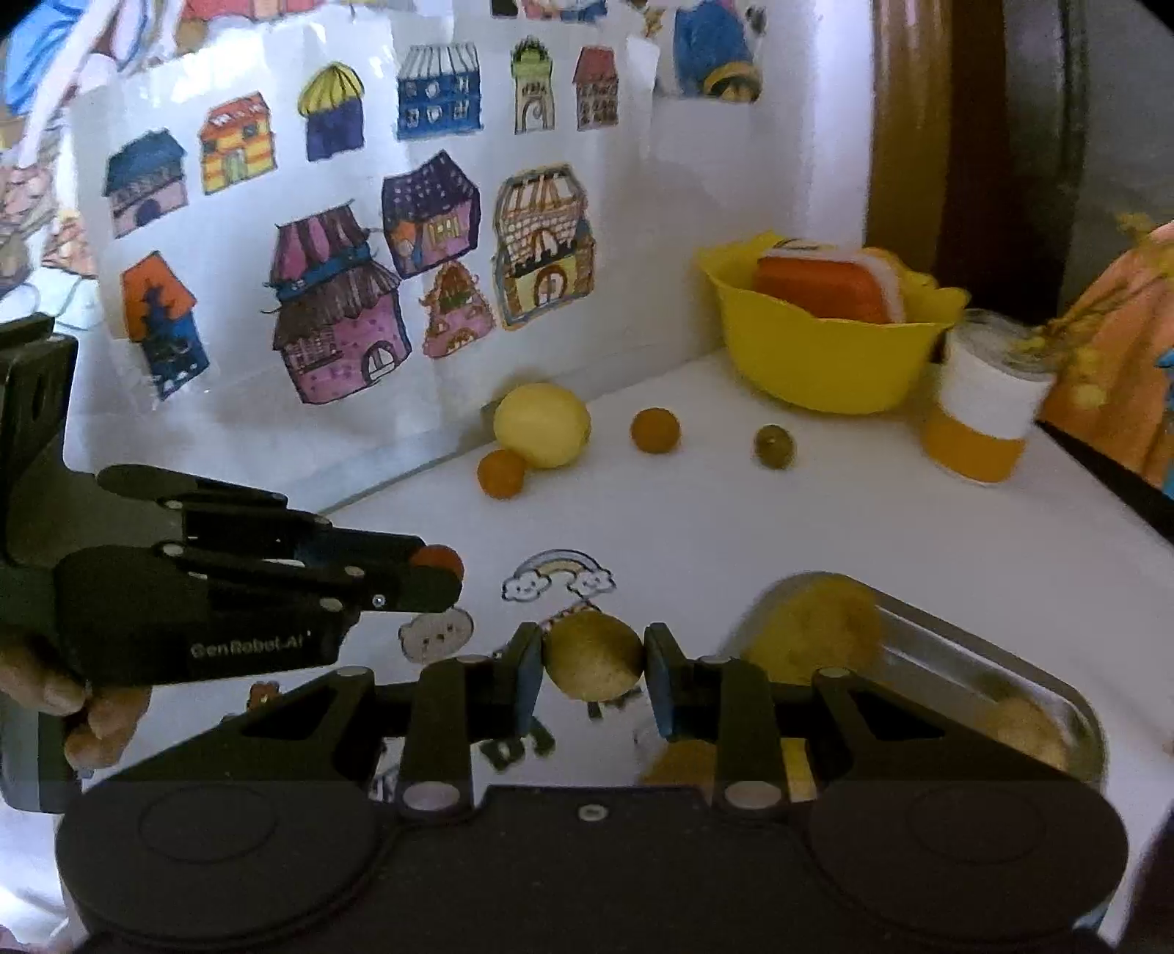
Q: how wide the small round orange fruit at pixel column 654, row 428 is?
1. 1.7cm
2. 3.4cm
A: 2.
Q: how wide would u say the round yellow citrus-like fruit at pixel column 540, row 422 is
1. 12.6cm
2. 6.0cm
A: 2.
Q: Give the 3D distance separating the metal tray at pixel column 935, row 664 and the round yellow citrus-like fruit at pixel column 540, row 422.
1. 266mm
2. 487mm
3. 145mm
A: 1.
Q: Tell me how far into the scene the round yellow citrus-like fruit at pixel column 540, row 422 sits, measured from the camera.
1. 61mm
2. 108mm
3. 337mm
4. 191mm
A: 3.
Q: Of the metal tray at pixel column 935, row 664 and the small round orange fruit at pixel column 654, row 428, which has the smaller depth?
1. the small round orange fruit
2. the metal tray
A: 2.
